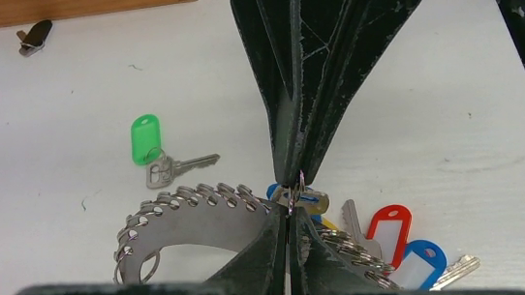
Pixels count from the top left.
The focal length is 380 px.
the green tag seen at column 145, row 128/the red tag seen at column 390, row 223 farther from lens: the green tag
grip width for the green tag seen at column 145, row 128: 2 centimetres
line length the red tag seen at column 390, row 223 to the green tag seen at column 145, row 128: 19 centimetres
